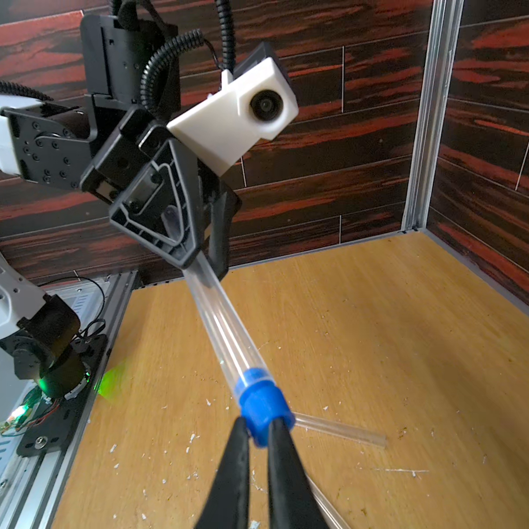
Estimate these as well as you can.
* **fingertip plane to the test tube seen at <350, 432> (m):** 0.182
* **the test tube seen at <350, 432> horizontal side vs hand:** right
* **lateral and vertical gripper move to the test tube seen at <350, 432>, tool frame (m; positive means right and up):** 0.122, -0.257
